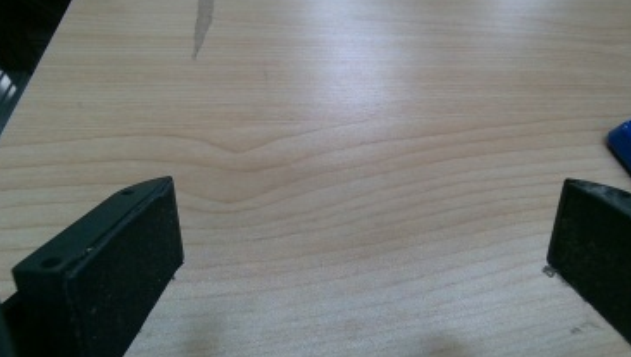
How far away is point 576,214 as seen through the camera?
3.13 inches

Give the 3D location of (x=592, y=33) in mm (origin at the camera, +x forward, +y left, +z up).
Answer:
(239, -181, 95)

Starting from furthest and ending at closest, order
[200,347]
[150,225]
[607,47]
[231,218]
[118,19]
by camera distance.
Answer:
[607,47], [118,19], [231,218], [200,347], [150,225]

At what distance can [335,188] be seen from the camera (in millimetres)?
143

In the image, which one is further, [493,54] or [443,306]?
[493,54]

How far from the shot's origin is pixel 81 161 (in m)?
0.143

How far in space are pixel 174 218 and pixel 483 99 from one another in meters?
0.161

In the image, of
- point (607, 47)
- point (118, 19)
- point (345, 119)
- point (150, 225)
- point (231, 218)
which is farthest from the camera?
point (607, 47)

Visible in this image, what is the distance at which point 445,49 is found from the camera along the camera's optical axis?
0.213 meters

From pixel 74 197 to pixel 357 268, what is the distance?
10.1cm

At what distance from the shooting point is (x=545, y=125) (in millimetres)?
177

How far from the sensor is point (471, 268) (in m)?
0.125

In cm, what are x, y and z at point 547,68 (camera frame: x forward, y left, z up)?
(20.8, -13.2, 6.3)

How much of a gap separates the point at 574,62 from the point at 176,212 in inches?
9.30

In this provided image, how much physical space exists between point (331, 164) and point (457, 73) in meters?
0.099

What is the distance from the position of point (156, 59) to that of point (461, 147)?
15.1cm

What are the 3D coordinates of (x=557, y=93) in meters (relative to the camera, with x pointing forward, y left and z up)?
(0.193, -0.128, 0.045)

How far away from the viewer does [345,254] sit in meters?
0.125

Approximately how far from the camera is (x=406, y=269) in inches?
4.84

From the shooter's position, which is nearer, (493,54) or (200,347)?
(200,347)

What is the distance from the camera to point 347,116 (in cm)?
17.0

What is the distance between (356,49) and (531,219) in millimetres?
124

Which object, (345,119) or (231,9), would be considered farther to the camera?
(231,9)
